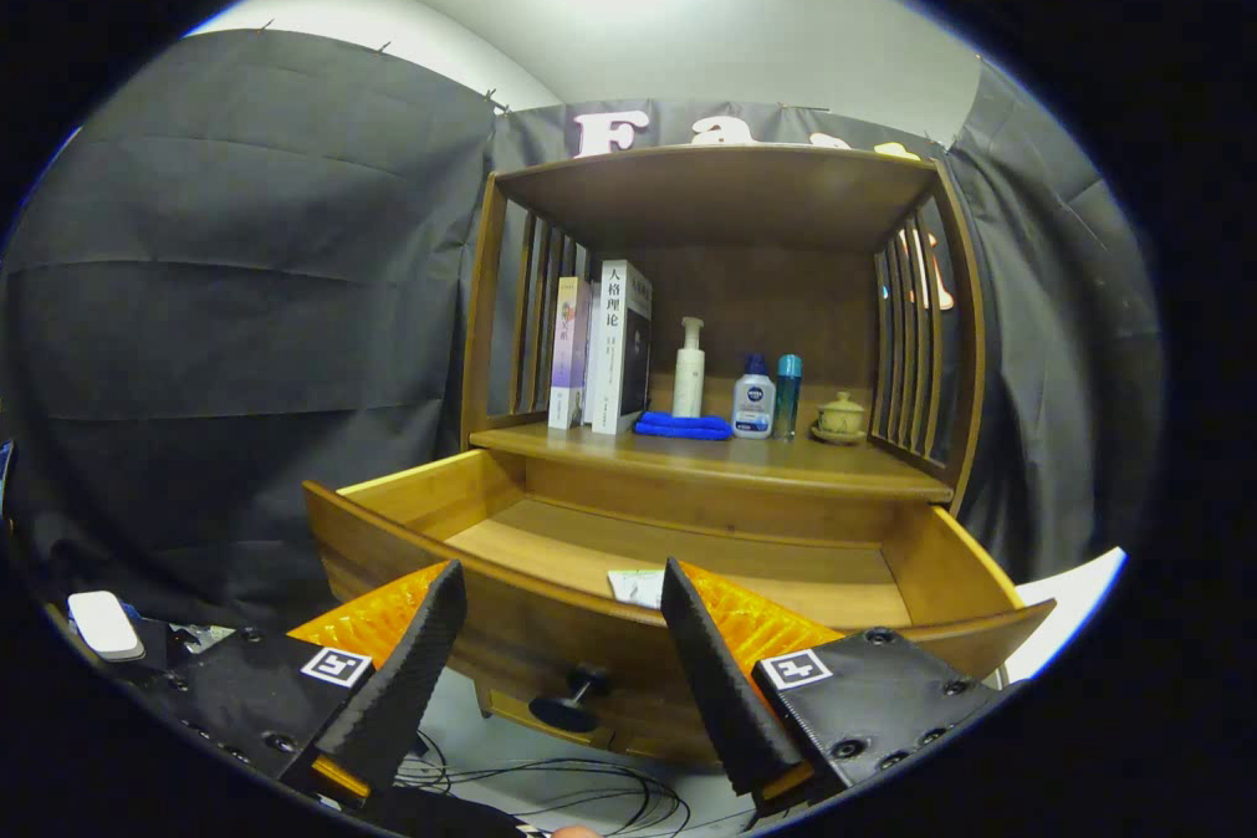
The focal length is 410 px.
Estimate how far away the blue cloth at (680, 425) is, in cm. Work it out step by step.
Real span ≈ 12.9 cm
Edge pixels: (638, 422), (730, 430)
Apparent span = √((730 − 638)² + (430 − 422)²) = 92 px
Distance from the camera = focal length × real span ÷ apparent span = 410 × 12.9 ÷ 92 = 57.5 cm
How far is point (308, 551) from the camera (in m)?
0.782
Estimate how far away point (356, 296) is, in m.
0.860
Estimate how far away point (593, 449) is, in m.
0.434
